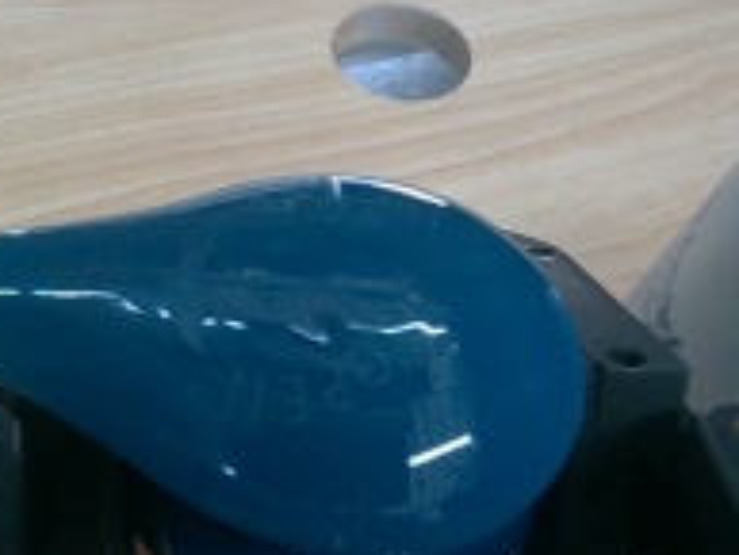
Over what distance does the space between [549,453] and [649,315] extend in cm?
2.6

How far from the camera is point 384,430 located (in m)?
0.071

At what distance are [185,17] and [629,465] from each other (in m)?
0.256

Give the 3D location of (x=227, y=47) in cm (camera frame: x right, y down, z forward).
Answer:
(-5.1, -8.2, 29.1)

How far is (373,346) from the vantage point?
0.073 m

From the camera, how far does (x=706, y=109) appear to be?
309mm

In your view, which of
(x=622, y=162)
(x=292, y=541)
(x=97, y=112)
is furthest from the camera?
(x=622, y=162)

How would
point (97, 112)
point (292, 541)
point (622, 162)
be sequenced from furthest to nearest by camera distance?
point (622, 162) → point (97, 112) → point (292, 541)

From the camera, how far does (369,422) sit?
70mm

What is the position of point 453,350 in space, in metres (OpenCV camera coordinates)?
(0.007, 0.006, 0.075)

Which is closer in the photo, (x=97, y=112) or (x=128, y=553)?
(x=128, y=553)

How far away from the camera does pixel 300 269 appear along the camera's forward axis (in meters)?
0.075

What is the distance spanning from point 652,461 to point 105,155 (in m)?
0.213

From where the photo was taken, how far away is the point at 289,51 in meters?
0.294

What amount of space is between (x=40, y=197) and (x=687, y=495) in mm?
214

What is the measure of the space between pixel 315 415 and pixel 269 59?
0.240m

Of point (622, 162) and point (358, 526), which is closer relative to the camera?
point (358, 526)

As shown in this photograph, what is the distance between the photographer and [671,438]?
0.269ft

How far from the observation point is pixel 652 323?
0.090m

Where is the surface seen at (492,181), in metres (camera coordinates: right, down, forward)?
(0.038, -0.031, 0.275)

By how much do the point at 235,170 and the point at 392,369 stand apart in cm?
19.8

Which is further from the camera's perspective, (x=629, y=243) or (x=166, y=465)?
(x=629, y=243)

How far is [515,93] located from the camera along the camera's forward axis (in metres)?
0.299
